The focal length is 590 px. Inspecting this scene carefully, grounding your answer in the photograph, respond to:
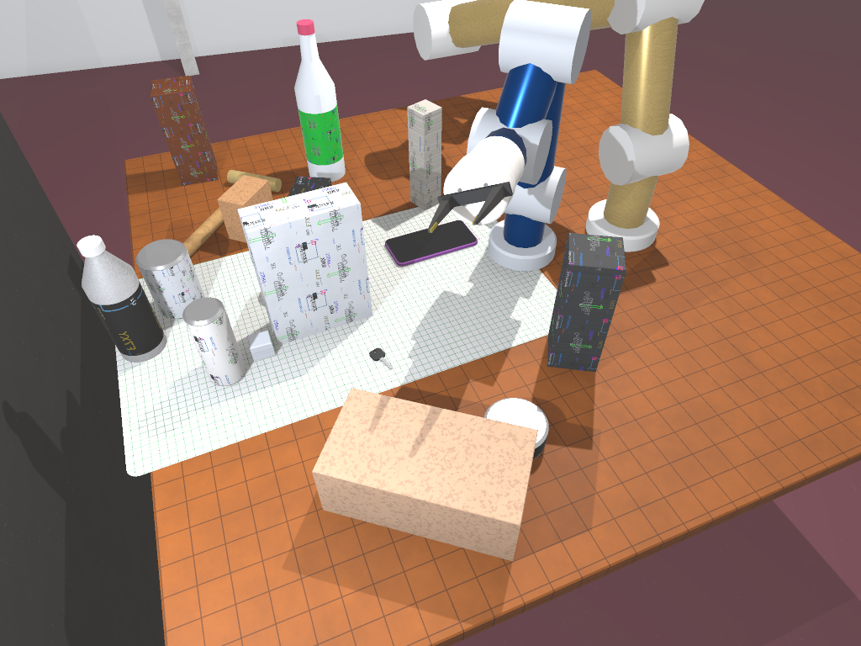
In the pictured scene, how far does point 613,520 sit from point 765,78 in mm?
3430

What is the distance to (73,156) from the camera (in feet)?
9.01

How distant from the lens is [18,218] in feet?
3.57

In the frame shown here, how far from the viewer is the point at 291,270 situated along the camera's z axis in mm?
828

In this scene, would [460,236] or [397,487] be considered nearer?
[397,487]

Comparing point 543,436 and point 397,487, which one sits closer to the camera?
point 397,487

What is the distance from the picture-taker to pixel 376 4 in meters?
3.62

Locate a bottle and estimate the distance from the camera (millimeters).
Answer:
(318, 109), 1119 millimeters

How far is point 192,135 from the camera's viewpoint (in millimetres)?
1161

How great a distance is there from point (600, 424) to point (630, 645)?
2.533 ft

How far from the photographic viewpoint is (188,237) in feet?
3.50

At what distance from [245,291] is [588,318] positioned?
1.858ft

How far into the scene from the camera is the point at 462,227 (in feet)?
3.63

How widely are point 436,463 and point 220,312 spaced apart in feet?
1.15

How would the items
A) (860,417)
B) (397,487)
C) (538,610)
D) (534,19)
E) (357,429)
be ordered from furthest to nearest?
(538,610), (860,417), (534,19), (357,429), (397,487)

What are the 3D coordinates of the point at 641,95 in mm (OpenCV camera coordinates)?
(326, -350, 912)

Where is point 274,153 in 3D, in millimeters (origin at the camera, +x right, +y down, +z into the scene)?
(-346, -376, 1315)

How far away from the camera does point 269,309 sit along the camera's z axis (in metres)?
0.86
